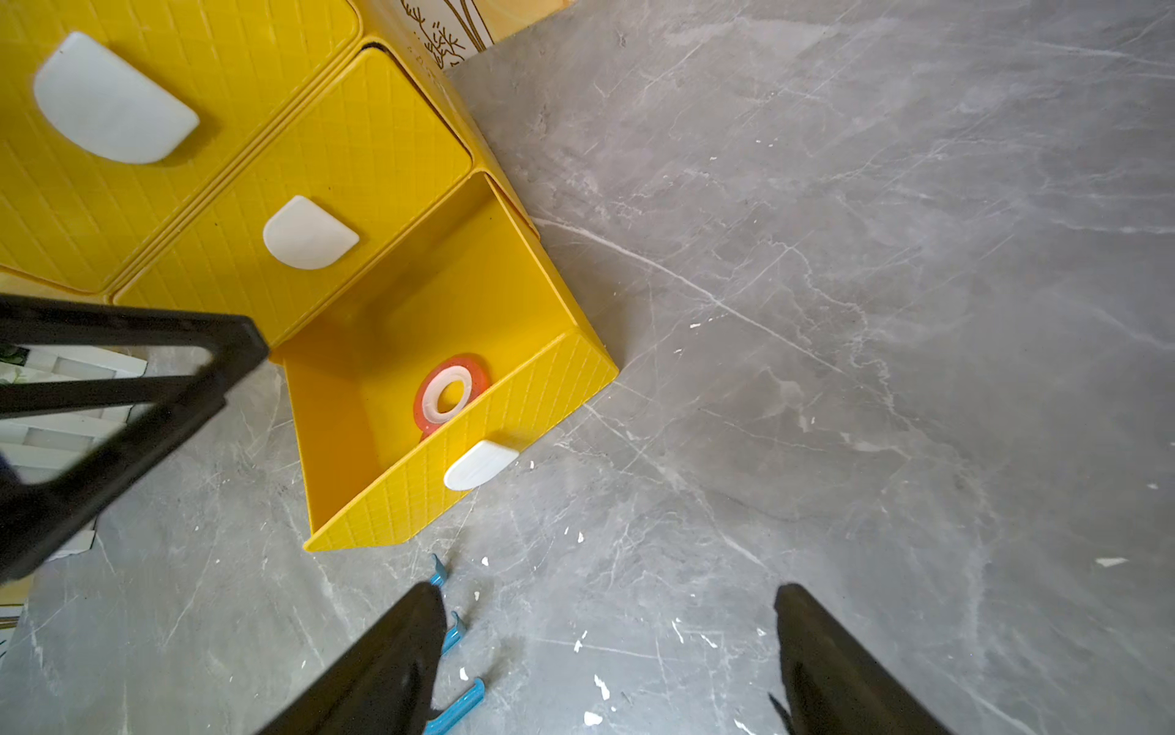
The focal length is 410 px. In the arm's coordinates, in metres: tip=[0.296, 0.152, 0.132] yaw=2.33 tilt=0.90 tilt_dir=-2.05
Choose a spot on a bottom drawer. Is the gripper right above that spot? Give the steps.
Bottom drawer: at (467, 289)
Spot straight below the gripper: (700, 575)
Error right in the image ≈ -0.163 m
Error up in the image ≈ 0.183 m
Image right, in the arm's axes = (cos(yaw), sin(yaw)) = (cos(2.33), sin(2.33)) = (-0.688, 0.725)
Image up, in the arm's axes = (-sin(yaw), cos(yaw)) = (-0.725, -0.688)
Move = error right × image right + error up × image up = -0.163 × (-0.688, 0.725) + 0.183 × (-0.725, -0.688) = (-0.021, -0.244) m
Target = tip + move = (0.296, 0.152) + (-0.021, -0.244) = (0.275, -0.092) m
Distance to move = √((-0.021)² + (-0.244)²) = 0.245 m
Lined up (within 0.02 m)? 0.245 ≥ 0.02, so no
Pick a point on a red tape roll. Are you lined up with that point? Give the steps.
Red tape roll: at (462, 369)
Spot straight below the gripper: (700, 575)
Error right in the image ≈ -0.149 m
Error up in the image ≈ 0.117 m
Image right, in the arm's axes = (cos(yaw), sin(yaw)) = (cos(2.33), sin(2.33)) = (-0.688, 0.725)
Image up, in the arm's axes = (-sin(yaw), cos(yaw)) = (-0.725, -0.688)
Move = error right × image right + error up × image up = -0.149 × (-0.688, 0.725) + 0.117 × (-0.725, -0.688) = (0.018, -0.189) m
Target = tip + move = (0.296, 0.152) + (0.018, -0.189) = (0.314, -0.037) m
Distance to move = √(0.018² + (-0.189)²) = 0.190 m
Lined up (within 0.02 m)? 0.190 ≥ 0.02, so no
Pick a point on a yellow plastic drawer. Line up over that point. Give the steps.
Yellow plastic drawer: at (369, 154)
Spot straight below the gripper: (700, 575)
Error right in the image ≈ -0.133 m
Error up in the image ≈ 0.187 m
Image right, in the arm's axes = (cos(yaw), sin(yaw)) = (cos(2.33), sin(2.33)) = (-0.688, 0.725)
Image up, in the arm's axes = (-sin(yaw), cos(yaw)) = (-0.725, -0.688)
Move = error right × image right + error up × image up = -0.133 × (-0.688, 0.725) + 0.187 × (-0.725, -0.688) = (-0.044, -0.225) m
Target = tip + move = (0.296, 0.152) + (-0.044, -0.225) = (0.252, -0.073) m
Distance to move = √((-0.044)² + (-0.225)²) = 0.229 m
Lined up already (within 0.02 m)? 0.229 ≥ 0.02, so no
